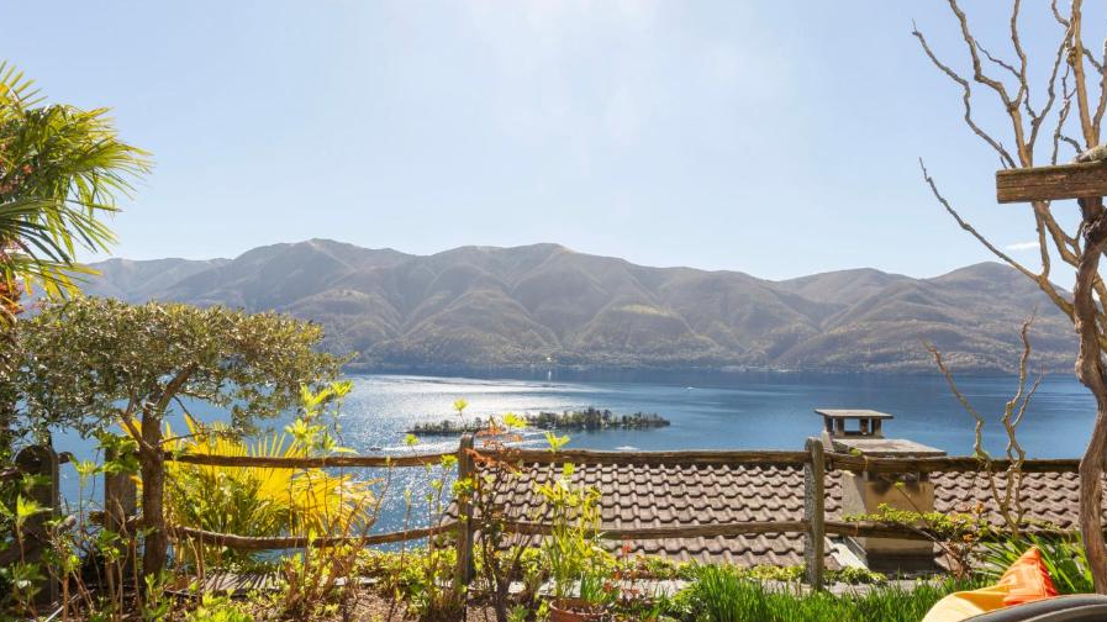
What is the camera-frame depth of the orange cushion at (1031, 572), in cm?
194.8
